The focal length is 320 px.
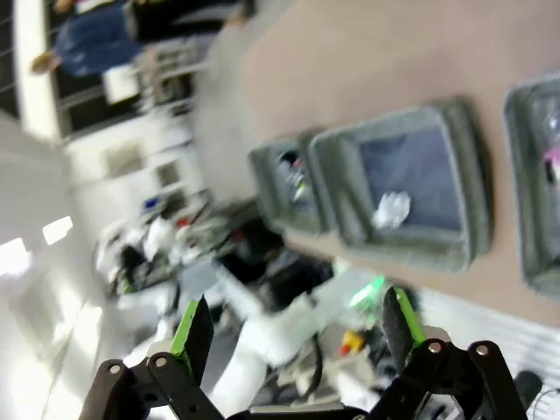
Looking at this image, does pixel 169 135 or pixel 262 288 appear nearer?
pixel 262 288

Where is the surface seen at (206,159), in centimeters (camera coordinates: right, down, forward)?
(-114.1, -97.2, 505.4)

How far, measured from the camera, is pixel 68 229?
417.9 cm

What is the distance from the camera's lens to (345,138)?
0.58m

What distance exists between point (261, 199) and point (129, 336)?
5295mm

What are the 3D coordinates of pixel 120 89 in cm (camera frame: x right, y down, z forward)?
(-231.3, -191.6, 406.3)

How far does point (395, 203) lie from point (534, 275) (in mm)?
269

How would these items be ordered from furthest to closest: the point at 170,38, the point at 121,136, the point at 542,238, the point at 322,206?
1. the point at 121,136
2. the point at 170,38
3. the point at 322,206
4. the point at 542,238

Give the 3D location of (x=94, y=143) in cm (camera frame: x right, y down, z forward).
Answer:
(-328.2, -135.8, 498.6)

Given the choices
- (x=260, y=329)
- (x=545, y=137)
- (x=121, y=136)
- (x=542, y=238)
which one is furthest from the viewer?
(x=121, y=136)

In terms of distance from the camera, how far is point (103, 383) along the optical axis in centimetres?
8.1

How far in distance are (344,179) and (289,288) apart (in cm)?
264.5

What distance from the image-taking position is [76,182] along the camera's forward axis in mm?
4922

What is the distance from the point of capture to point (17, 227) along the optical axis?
2.53 metres

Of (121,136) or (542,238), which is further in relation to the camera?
(121,136)

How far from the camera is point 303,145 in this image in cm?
63.5

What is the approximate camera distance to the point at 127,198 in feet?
17.30

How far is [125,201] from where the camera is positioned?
526.4 centimetres

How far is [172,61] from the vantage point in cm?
366.4

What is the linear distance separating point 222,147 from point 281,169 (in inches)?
134.04

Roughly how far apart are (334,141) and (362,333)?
0.77 m

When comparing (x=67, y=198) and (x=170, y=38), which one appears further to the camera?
(x=67, y=198)

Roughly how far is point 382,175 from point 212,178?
4.74 metres
